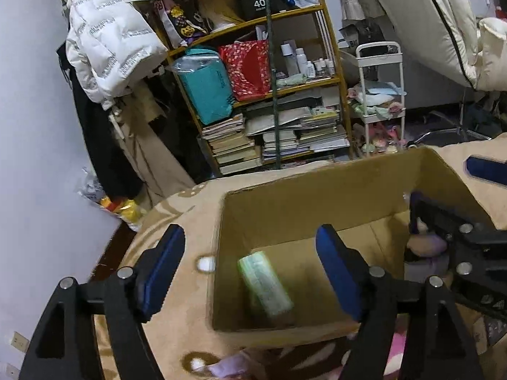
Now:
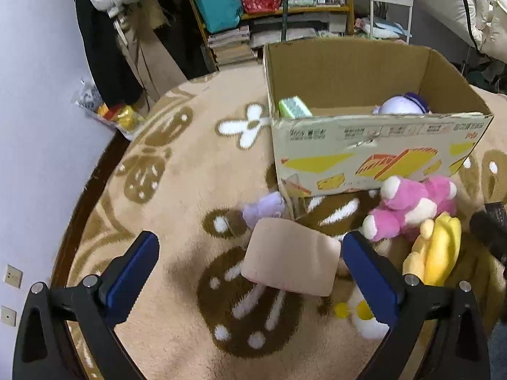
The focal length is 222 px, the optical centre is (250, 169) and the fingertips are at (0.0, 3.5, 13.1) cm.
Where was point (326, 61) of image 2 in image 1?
[300, 196]
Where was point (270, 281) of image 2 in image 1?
out of view
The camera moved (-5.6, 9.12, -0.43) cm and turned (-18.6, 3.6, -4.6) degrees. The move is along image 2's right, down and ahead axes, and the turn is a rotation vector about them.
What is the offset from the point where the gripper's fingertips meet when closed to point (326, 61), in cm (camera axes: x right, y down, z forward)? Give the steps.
Match in image 1: (300, 196)
Lens distortion: too large to triangulate
Estimated depth ≈ 23.5 cm
Right of the camera ≈ 9.3 cm
Down from the camera ≈ -13.1 cm
Offset = (right, down, depth) − fingertips = (9.3, -13.1, 23.5) − (0.0, 3.5, 13.1) = (9.3, -16.6, 10.4) cm
Is that point where the fingertips would close? no
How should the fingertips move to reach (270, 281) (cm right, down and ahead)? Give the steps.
Match in image 1: out of view, so can't triangulate
Estimated depth ≈ 14.0 cm
Right of the camera ≈ 1.4 cm
Down from the camera ≈ 7.8 cm
Offset = (right, down, depth) − fingertips = (1.4, 7.8, 14.0) − (0.0, 3.5, 13.1) = (1.4, 4.3, 0.9) cm
Is that point where the fingertips would close? no
